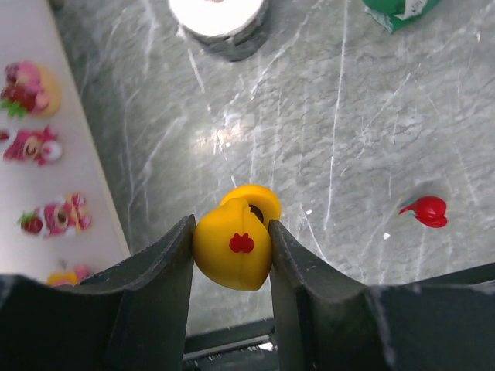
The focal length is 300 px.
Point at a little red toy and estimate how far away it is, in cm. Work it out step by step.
Pixel: (428, 209)
Endpoints: (421, 222), (433, 195)
Size in pixels = √((433 − 421)² + (222 − 195)²) = 30 px
True size ≈ 3.5 cm
Distance from the camera = focal length × true size / size in pixels = 300 × 3.5 / 30 = 35.0 cm
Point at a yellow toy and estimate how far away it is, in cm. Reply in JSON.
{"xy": [230, 239], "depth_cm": 12.0}
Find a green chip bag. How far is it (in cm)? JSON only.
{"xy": [394, 15], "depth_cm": 34.2}
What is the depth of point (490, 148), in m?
0.372
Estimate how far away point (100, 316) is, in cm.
5.1
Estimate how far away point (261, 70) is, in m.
0.395
